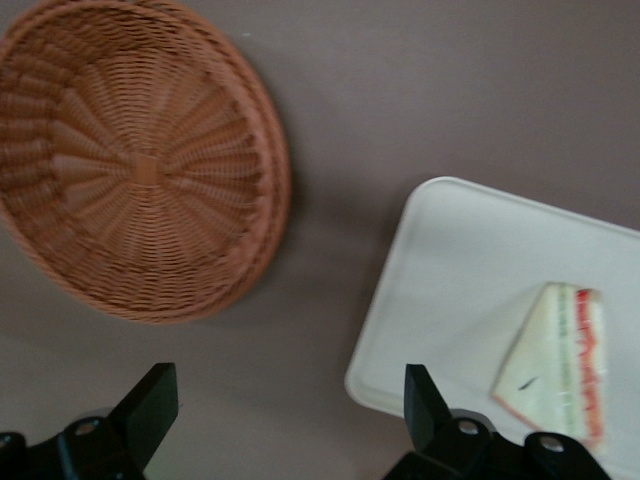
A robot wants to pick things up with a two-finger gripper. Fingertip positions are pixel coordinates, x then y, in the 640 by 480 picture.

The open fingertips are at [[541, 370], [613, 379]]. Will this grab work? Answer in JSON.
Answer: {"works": true}

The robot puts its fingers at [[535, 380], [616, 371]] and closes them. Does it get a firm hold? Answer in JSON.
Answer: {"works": true}

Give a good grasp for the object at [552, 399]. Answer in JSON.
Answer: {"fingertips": [[537, 384], [621, 389]]}

